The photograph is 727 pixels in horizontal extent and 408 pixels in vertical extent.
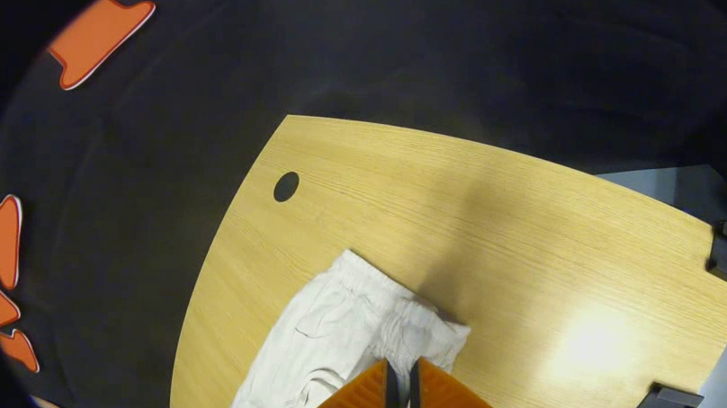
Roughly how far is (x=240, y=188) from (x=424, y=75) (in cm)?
48.6

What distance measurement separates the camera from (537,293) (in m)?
0.212

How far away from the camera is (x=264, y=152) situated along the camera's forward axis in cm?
56.4

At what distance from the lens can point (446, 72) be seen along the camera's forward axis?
59.3cm

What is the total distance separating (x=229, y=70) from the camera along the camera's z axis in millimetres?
389

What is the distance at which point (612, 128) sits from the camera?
612mm

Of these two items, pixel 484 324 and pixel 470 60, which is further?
pixel 470 60

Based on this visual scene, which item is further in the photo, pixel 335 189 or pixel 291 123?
pixel 291 123

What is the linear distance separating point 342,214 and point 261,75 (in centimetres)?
32.8

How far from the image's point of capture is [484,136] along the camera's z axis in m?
0.785

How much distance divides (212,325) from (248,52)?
528 millimetres

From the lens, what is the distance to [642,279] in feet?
0.517

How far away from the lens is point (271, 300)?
1.211 ft

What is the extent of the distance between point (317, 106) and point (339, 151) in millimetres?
227

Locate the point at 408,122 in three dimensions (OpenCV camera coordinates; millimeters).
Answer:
(106, -235, 695)

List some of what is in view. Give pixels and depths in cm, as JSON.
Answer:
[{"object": "table", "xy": [540, 225], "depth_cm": 24.0}]

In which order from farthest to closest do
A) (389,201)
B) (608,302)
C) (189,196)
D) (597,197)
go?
(189,196) > (389,201) > (597,197) > (608,302)

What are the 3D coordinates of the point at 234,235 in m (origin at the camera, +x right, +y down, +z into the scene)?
(-0.237, 0.059, 0.487)
